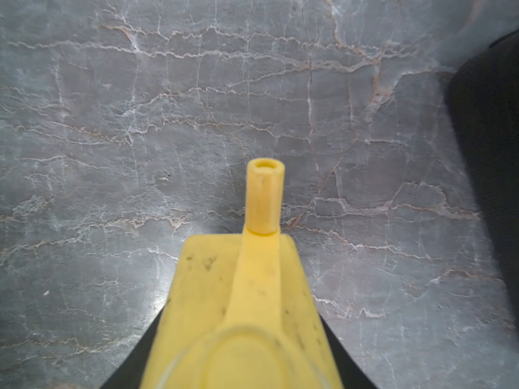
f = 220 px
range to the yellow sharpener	5.2 cm
